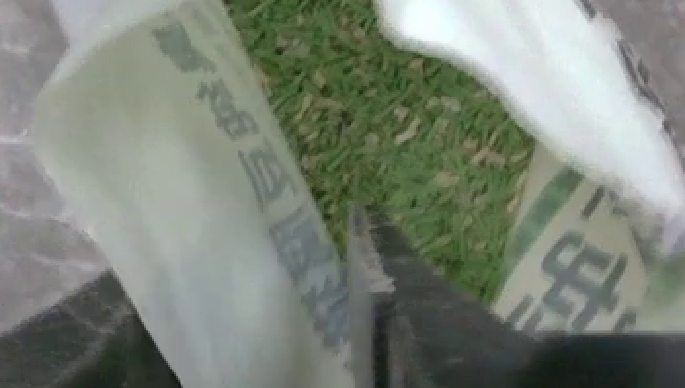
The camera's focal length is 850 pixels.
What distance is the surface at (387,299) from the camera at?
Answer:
9.8 cm.
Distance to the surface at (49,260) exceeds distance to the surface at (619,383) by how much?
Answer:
That's about 29.5 cm.
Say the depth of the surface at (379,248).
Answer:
It's roughly 12.6 cm from the lens.
